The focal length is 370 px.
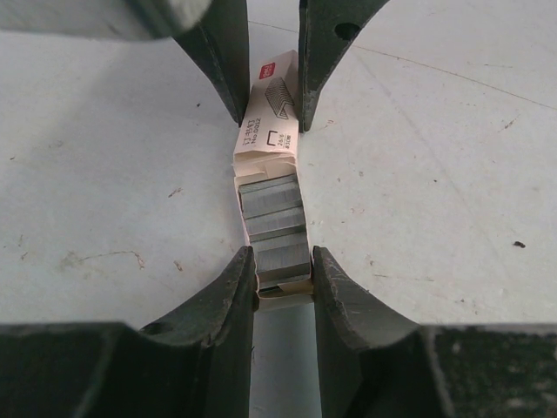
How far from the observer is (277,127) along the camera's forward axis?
165 millimetres

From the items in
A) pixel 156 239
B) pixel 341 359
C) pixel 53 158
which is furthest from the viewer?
pixel 53 158

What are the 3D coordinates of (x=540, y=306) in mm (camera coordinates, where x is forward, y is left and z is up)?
(140, -101, -38)

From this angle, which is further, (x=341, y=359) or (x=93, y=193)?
(x=93, y=193)

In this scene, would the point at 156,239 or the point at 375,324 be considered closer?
the point at 375,324

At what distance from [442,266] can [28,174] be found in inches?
8.19

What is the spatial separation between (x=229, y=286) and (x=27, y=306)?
119 millimetres

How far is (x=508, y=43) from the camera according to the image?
7.79 inches

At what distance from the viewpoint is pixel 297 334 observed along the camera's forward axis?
14.7 centimetres

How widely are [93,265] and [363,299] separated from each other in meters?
0.132

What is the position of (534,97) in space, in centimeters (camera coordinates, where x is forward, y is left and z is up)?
(18.1, -12.8, 5.5)

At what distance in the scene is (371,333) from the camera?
0.068 meters

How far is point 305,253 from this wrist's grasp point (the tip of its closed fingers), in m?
0.008

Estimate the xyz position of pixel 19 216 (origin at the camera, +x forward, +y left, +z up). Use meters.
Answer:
(0.188, 0.128, -0.004)

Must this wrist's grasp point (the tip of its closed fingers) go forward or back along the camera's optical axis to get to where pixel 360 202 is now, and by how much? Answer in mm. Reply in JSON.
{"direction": "forward", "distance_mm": 19}

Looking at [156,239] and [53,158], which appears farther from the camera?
[53,158]

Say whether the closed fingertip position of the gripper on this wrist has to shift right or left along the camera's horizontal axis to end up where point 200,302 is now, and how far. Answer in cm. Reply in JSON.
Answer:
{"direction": "left", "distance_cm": 2.2}

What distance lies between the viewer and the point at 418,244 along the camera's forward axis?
0.514ft

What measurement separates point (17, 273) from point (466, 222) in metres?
0.203

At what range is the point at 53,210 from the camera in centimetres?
18.7

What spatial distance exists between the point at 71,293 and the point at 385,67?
0.191 metres

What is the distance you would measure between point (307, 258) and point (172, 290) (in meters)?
0.061

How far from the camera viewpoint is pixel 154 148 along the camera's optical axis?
0.642 ft

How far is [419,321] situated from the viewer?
5.65 inches

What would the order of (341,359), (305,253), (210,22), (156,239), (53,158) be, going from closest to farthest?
(341,359), (210,22), (305,253), (156,239), (53,158)

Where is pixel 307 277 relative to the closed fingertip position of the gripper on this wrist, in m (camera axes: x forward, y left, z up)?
(-0.006, -0.008, -0.008)

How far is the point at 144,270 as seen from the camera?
16.7cm
